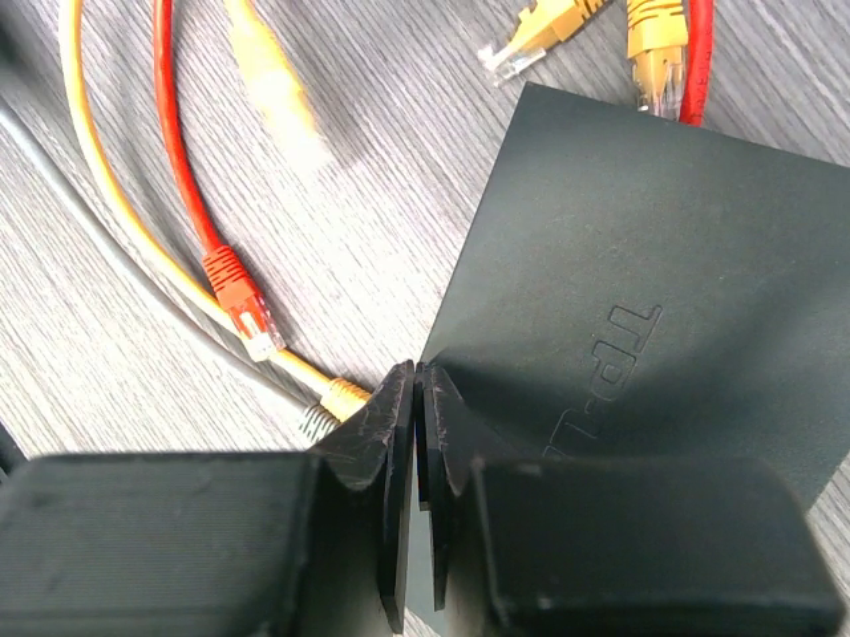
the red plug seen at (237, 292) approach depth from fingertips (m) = 0.044
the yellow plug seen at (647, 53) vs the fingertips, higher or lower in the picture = higher
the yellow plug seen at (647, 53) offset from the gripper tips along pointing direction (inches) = 2.5
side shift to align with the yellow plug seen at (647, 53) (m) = right 0.063
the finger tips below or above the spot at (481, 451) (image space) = above
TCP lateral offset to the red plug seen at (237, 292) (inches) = left 2.6
